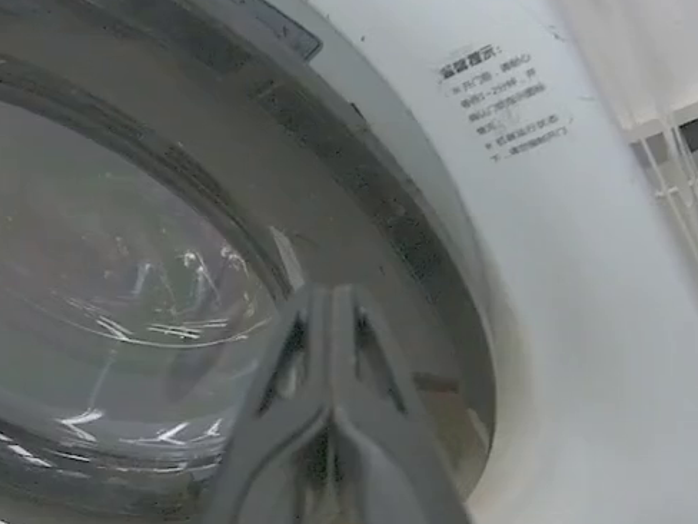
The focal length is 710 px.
Of the spot at (x=323, y=10) and the door @ (x=3, y=229), the more distant from the viewpoint is the door @ (x=3, y=229).
Of the spot at (x=555, y=112) and the spot at (x=45, y=464), the more distant from the viewpoint is the spot at (x=45, y=464).
Of the spot at (x=80, y=425) and the spot at (x=642, y=234), the more distant from the viewpoint is the spot at (x=80, y=425).
Of the spot at (x=205, y=16) and the spot at (x=182, y=427), the more distant from the viewpoint is the spot at (x=182, y=427).
The door @ (x=3, y=229) lies at a distance from the spot at (x=182, y=427) of about 17.8 centimetres.
Between the spot at (x=642, y=234) and the spot at (x=45, y=464), the distance is 41.9 centimetres.
